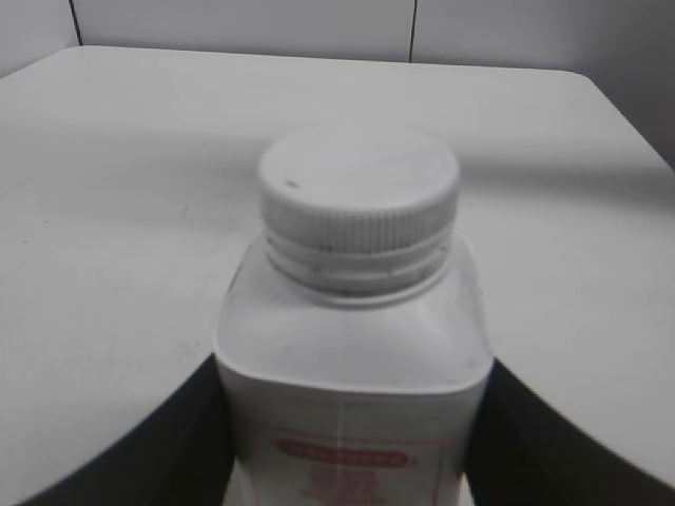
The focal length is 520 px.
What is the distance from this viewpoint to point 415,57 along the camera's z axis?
1.978 ft

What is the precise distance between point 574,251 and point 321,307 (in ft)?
0.810

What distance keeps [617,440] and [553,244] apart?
0.437 ft

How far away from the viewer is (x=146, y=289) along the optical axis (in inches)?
10.44

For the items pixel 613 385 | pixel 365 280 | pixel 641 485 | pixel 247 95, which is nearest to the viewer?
pixel 641 485

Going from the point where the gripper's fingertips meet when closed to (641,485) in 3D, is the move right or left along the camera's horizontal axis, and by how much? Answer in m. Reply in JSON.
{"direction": "right", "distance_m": 0.037}

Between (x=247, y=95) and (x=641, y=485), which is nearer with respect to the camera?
(x=641, y=485)

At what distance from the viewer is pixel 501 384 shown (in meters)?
0.099

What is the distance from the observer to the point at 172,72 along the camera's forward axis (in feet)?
1.782

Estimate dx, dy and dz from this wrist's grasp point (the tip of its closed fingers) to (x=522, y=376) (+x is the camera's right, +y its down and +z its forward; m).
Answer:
(0.076, 0.025, 0.103)

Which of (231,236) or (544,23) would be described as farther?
(544,23)

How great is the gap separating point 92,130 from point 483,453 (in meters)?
0.411

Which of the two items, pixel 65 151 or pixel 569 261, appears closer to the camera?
pixel 569 261

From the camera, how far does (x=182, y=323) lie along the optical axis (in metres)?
0.245

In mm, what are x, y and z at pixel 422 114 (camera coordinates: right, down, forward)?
(77, -110, 469)

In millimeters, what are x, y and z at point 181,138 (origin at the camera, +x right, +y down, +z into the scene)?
(-124, -77, 414)

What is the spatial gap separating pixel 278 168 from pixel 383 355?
0.133 ft

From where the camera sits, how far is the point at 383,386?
0.094 m

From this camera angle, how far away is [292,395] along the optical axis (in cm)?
9.7

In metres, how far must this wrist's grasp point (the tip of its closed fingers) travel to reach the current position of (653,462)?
0.141

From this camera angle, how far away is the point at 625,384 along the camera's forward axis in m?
0.221

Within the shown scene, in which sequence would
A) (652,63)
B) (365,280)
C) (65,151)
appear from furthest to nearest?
(652,63) > (65,151) > (365,280)

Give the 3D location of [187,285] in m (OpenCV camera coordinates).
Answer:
(-0.078, 0.025, 0.268)

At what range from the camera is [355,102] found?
1.603ft

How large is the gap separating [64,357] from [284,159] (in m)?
0.177

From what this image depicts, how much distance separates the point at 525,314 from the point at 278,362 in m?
0.190

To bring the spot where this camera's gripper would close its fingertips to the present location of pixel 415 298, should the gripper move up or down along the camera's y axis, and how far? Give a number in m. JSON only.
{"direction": "up", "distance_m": 0.023}
